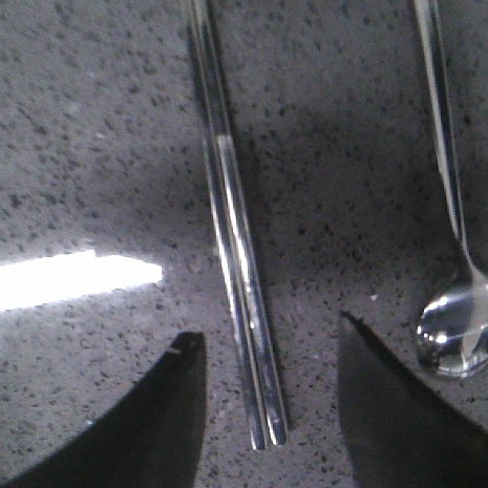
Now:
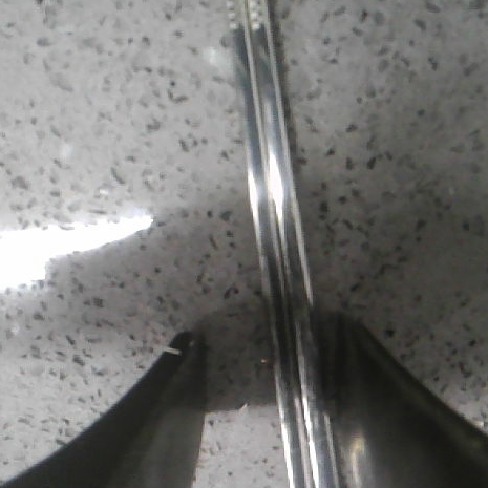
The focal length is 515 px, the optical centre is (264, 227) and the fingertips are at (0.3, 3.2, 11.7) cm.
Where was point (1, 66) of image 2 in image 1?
[31, 52]
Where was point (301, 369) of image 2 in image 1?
[240, 250]
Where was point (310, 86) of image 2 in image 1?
[237, 61]
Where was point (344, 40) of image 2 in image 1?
[259, 32]
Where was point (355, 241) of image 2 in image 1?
[274, 166]
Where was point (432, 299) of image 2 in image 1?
[329, 206]
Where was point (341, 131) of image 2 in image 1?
[260, 91]
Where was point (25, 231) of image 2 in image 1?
[44, 164]
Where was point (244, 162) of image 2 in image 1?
[195, 112]
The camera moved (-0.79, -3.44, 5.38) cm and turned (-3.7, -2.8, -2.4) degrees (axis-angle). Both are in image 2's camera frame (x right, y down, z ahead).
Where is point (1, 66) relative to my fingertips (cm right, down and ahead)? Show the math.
In image 1: (31, 52)
Lens distortion: small
With the camera's turn undone = (31, 52) rotated by (3.7, 2.8, 2.4) degrees = (64, 9)
Parallax in x = 64 - 1 = 63 px
Pixels from centre = 64 - 264 = -200 px
Depth = (focal length * move right - pixels from centre * move ahead) / parallax = (515 * (-0.79) - (-200) * 5.38) / 63 = (-406.85 - (-1076)) / 63 = 669.15 / 63 = 10.6 cm
Right of the camera = (x - centre x) * depth / focal length = (1 - 264) * 10.6 / 515 = -5.4 cm
Down from the camera = (y - centre y) * depth / focal length = (66 - 227) * 10.6 / 515 = -3.3 cm
From the fingertips = (right, down, depth) - fingertips = (-5.4, -3.3, 10.6) - (0.3, 3.2, 11.7) = (-5.7, -6.5, -1.1) cm
Between the fingers? no
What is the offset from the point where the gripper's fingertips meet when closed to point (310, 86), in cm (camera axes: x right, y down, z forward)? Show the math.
In image 1: (237, 61)
Lens distortion: small
With the camera's turn undone = (237, 61) rotated by (3.7, 2.8, 2.4) degrees = (270, 23)
Parallax in y = 23 - 86 = -63 px
Pixels from centre = 23 - 227 = -204 px
Depth = (focal length * move down - pixels from centre * move ahead) / parallax = (515 * (-3.44) - (-204) * 5.38) / (-63) = (-1771.6 - (-1097.52)) / (-63) = -674.08 / (-63) = 10.7 cm
Right of the camera = (x - centre x) * depth / focal length = (310 - 264) * 10.7 / 515 = 1.0 cm
Down from the camera = (y - centre y) * depth / focal length = (86 - 227) * 10.7 / 515 = -2.9 cm
From the fingertips = (right, down, depth) - fingertips = (1.0, -2.9, 10.7) - (0.3, 3.2, 11.7) = (0.7, -6.1, -1.0) cm
Between the fingers? no
